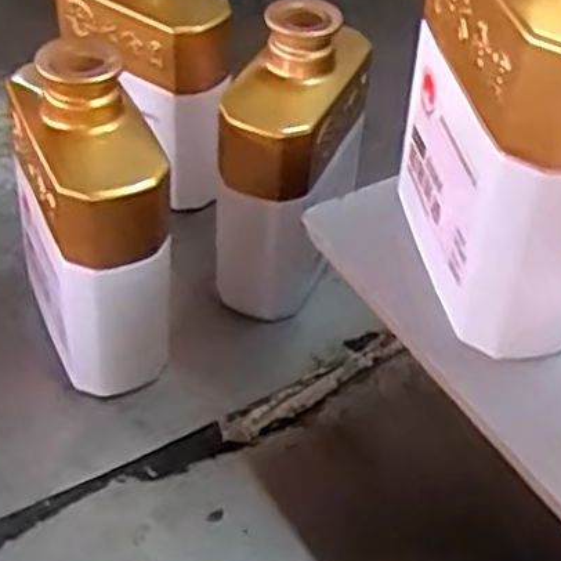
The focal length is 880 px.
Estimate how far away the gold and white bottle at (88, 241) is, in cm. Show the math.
Endpoints: (79, 40), (116, 396)
True size: about 17.5 cm
Size in the image = sqrt((116 - 79)^2 + (396 - 40)^2) = 358 px
Distance from the camera = focal length * true size / size in the image = 880 * 17.5 / 358 = 43.0 cm
